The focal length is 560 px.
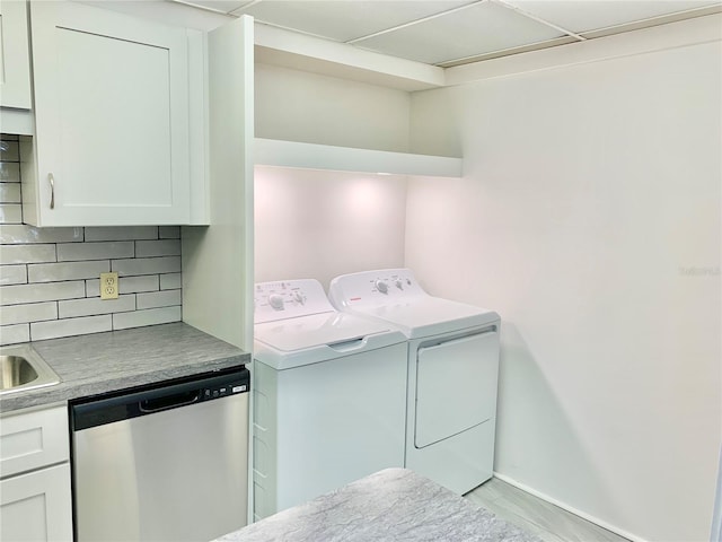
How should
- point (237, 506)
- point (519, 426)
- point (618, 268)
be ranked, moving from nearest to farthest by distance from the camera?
point (237, 506) < point (618, 268) < point (519, 426)

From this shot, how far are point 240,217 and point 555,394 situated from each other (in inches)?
71.0

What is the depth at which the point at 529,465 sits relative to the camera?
2.96 meters

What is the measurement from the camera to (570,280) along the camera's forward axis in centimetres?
270

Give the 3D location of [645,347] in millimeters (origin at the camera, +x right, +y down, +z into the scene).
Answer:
(1256, 336, 2467)

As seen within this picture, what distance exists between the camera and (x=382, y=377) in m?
2.42

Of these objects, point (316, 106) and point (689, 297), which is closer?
point (689, 297)

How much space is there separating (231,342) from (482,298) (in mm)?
1500

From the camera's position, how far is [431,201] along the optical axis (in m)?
3.33

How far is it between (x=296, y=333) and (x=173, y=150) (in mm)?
875

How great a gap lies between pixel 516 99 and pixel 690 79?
2.65ft

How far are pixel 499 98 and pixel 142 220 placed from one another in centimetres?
189

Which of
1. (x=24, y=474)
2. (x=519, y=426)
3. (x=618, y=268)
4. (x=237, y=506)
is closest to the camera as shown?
(x=24, y=474)

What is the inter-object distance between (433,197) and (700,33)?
151 centimetres

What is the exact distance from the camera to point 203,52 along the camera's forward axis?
216cm

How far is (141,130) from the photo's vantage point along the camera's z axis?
203cm

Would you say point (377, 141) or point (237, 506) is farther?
point (377, 141)

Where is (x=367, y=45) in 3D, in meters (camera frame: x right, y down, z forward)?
(0.03, -1.07, 2.67)

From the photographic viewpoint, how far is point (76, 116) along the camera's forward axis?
6.15 ft

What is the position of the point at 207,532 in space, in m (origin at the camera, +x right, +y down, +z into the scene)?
(-0.57, 0.96, 2.06)

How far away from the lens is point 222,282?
2209 millimetres

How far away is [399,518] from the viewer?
3.44 ft
